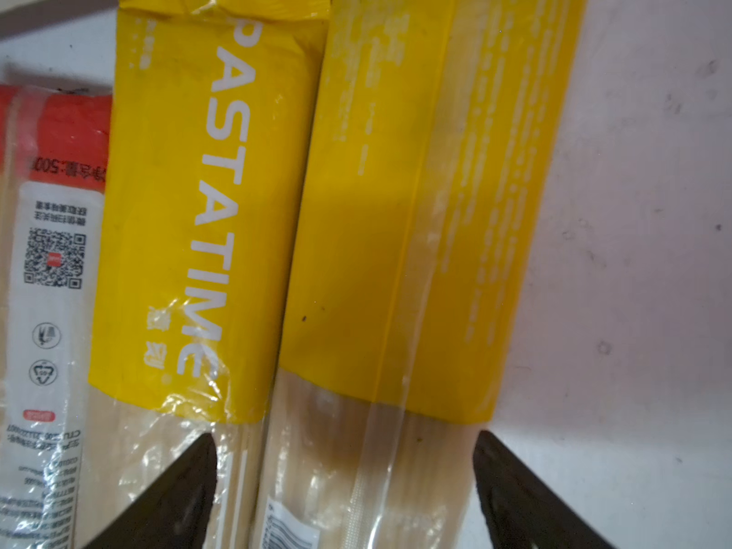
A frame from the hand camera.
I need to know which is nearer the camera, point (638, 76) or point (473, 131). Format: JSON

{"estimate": "point (473, 131)"}

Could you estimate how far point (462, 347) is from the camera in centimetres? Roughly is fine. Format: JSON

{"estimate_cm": 10}

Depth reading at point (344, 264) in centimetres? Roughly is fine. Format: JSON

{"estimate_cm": 10}

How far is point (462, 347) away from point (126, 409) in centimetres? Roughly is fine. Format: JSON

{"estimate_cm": 13}

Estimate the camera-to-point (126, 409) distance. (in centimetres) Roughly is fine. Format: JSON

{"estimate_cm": 11}

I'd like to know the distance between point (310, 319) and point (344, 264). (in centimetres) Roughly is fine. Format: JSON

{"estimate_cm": 2}

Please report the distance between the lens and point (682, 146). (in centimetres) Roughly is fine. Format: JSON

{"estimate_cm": 12}

